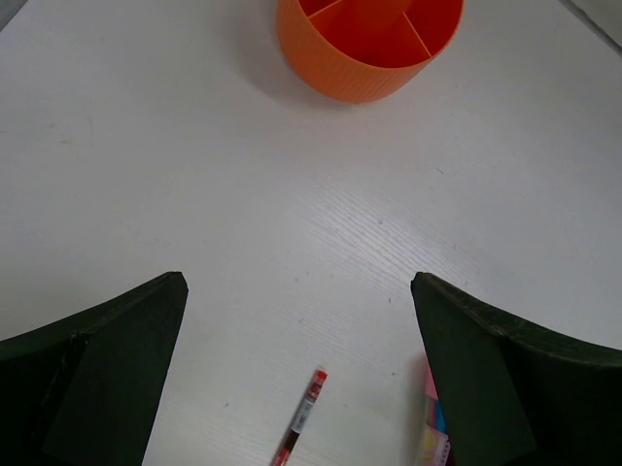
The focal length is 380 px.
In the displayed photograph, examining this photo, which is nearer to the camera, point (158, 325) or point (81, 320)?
point (81, 320)

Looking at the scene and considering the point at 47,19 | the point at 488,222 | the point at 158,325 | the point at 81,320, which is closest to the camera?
the point at 81,320

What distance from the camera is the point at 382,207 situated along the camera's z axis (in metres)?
0.39

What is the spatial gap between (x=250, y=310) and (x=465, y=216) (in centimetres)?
24.5

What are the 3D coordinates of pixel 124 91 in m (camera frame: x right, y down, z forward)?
(-0.167, -0.130, 0.333)

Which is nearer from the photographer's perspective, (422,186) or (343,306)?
(343,306)

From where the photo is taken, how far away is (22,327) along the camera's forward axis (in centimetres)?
30.5

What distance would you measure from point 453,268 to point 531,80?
244 mm

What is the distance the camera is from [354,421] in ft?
1.20

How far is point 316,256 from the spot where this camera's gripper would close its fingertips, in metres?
0.22

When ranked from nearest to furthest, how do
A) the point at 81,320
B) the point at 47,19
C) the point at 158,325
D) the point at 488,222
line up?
the point at 81,320 < the point at 158,325 < the point at 47,19 < the point at 488,222

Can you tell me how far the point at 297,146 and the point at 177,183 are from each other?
11.7 cm

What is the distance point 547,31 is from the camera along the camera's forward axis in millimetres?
449

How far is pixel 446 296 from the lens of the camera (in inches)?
4.51

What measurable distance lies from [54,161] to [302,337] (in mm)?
264

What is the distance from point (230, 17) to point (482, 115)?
283 millimetres

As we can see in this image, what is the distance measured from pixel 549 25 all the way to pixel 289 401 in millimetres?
517

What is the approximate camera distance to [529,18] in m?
0.44

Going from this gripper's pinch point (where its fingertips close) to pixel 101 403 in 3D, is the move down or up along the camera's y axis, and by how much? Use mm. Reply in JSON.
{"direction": "down", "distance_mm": 24}

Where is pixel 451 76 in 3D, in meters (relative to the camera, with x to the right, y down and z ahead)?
(0.151, -0.178, 0.413)

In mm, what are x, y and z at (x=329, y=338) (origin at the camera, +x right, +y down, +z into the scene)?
(15, 96, 365)

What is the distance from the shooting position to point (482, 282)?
1.338 ft

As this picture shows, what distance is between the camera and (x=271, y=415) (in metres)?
0.35

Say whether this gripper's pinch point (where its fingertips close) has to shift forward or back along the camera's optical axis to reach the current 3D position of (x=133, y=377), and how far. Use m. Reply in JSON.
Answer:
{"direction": "back", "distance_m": 0.042}

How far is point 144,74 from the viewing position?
13.27 inches

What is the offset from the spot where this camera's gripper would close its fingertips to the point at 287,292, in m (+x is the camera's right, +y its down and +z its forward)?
(-0.019, 0.035, 0.208)

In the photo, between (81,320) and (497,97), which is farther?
(497,97)
